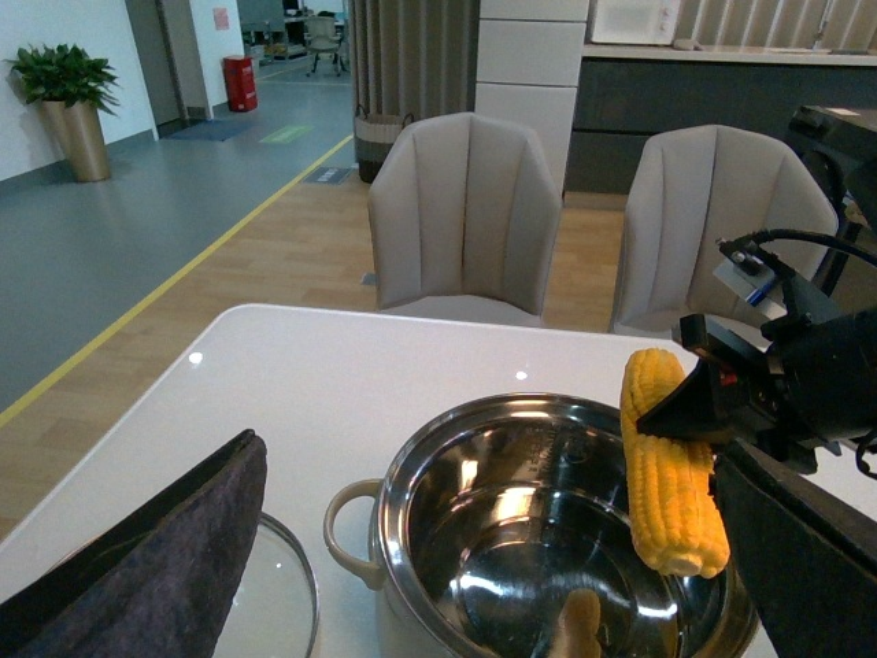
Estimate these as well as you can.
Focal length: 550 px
The side-to-side move that centers the gripper on the pot seen at (x=500, y=507) is 4.4 cm to the right.
Measured in the wrist cam image, the pot seen at (x=500, y=507)'s vertical distance from the end effector's aim line is 27.8 cm down.
Depth-wise, along the approach, the pot seen at (x=500, y=507) lies in front of the fingers by 24.3 cm.
